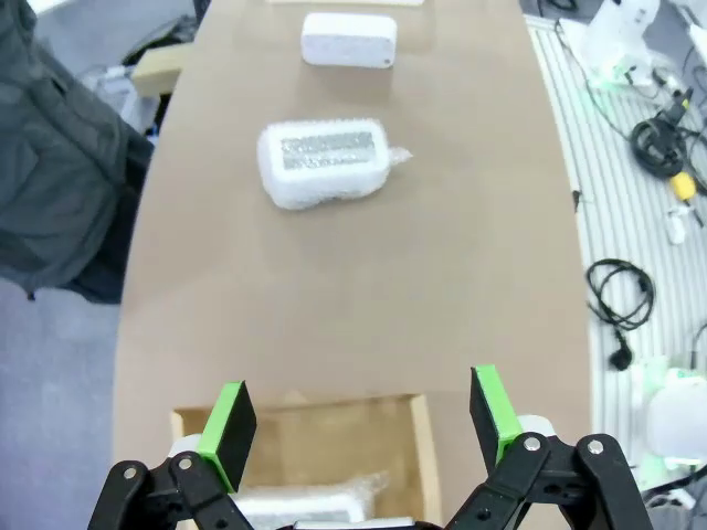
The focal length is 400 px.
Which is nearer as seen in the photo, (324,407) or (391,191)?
(324,407)

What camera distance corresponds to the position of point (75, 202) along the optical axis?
1.661ft

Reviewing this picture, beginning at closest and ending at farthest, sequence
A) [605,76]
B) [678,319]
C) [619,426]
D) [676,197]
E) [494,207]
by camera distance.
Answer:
[494,207], [619,426], [678,319], [676,197], [605,76]

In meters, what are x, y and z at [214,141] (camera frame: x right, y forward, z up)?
(-0.198, 0.518, 0.181)

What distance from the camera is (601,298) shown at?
22.67 inches

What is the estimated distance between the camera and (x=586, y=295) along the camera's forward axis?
0.463 meters

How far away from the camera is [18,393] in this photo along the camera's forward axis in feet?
4.271

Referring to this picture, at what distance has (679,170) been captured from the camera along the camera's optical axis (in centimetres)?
63.6

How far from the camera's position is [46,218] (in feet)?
1.519

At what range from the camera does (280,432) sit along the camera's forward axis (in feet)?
1.370

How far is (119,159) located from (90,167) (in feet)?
0.283

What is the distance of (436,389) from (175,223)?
1.260 ft

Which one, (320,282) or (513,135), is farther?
(513,135)

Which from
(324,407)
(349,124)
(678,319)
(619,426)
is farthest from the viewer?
(678,319)

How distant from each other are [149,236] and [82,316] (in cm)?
129.7

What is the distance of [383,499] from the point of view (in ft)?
1.298

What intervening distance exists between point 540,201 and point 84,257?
72.0cm

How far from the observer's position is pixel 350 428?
16.49 inches

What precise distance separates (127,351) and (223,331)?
0.443 ft

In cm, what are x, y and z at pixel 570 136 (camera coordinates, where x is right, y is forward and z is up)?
(42.3, 68.7, 26.8)

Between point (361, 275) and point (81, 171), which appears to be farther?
point (81, 171)

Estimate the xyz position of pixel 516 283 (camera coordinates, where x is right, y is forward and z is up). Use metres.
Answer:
(0.196, 0.467, -0.014)

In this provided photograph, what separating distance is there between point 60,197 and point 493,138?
640 mm
